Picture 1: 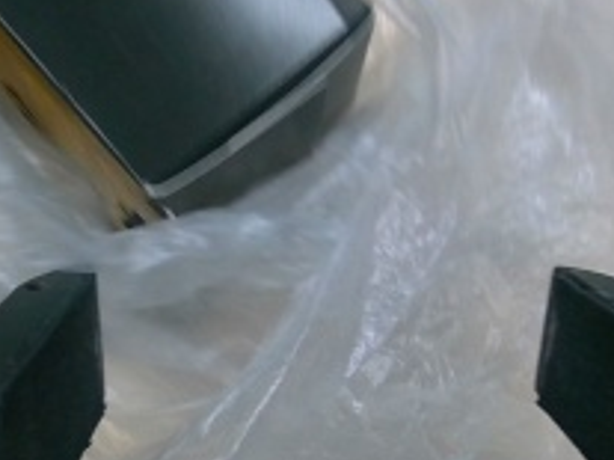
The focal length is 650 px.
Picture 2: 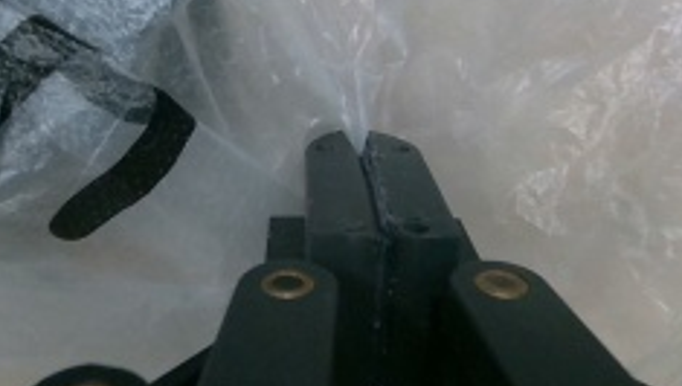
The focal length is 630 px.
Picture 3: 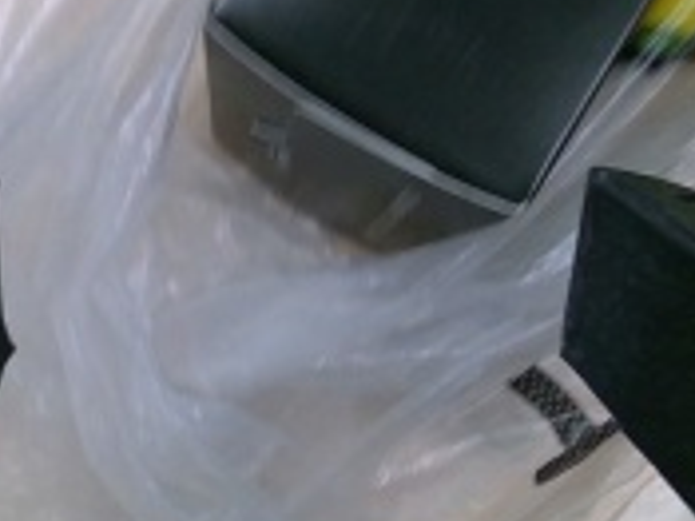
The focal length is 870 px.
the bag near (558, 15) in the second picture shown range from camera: 15.1 cm
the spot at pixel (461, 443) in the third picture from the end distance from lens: 14.6 cm
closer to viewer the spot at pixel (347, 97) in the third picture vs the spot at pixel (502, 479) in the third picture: the spot at pixel (347, 97) in the third picture
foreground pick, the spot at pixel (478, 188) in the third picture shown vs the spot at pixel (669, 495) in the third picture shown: the spot at pixel (478, 188) in the third picture shown
